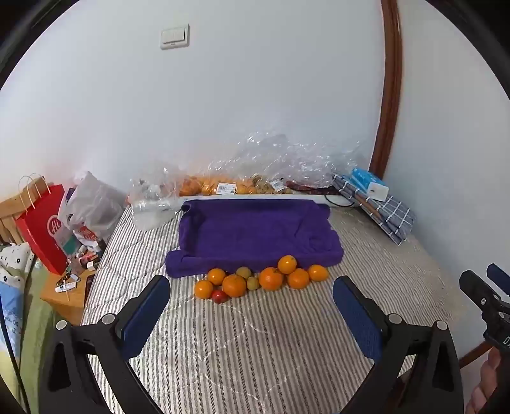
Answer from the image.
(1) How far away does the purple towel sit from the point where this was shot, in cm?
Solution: Roughly 45.0 cm
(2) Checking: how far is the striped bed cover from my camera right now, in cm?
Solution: Roughly 24.9 cm
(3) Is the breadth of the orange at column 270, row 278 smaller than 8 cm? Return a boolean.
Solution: True
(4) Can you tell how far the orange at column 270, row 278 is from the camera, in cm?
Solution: Roughly 32.4 cm
